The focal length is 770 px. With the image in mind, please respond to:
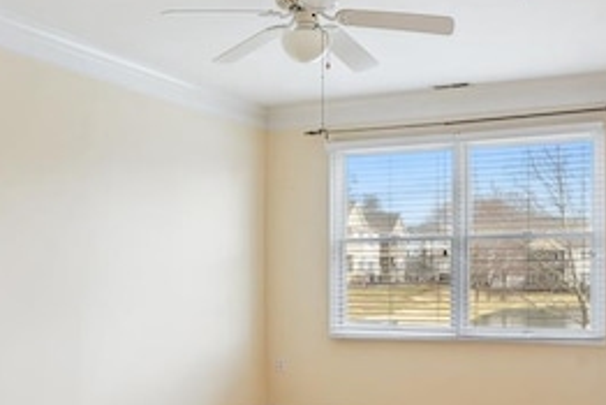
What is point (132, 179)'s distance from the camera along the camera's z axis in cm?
504

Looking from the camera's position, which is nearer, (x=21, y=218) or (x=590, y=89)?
(x=21, y=218)

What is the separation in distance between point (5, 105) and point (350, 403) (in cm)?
336

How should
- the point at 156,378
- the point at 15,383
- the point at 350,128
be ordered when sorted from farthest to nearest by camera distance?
the point at 350,128, the point at 156,378, the point at 15,383

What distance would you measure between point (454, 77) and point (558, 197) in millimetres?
1131

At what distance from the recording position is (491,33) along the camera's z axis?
4397mm

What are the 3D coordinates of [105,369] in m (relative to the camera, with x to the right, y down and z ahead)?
(-1.21, 1.03, 4.70)

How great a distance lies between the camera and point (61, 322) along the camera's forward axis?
4.42 m

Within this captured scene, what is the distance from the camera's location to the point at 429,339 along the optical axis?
570 cm

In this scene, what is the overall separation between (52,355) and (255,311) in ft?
7.09

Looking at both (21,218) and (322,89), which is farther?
(322,89)

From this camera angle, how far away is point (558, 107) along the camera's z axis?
5.45m

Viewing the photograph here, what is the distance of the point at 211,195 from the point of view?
5789 mm

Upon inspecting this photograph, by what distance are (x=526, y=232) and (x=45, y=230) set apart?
3.26 metres

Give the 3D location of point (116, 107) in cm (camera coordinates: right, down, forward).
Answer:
(-116, -58, 495)

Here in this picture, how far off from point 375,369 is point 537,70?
2.49 metres

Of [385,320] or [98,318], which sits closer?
[98,318]

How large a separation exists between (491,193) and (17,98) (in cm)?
327

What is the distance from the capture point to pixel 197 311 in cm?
556

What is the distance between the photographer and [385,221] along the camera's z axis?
6030mm

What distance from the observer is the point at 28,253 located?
4.25m

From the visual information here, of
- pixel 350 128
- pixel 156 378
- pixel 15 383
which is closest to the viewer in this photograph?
pixel 15 383

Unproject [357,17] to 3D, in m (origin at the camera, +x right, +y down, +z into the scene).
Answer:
(0.24, -0.77, 3.35)
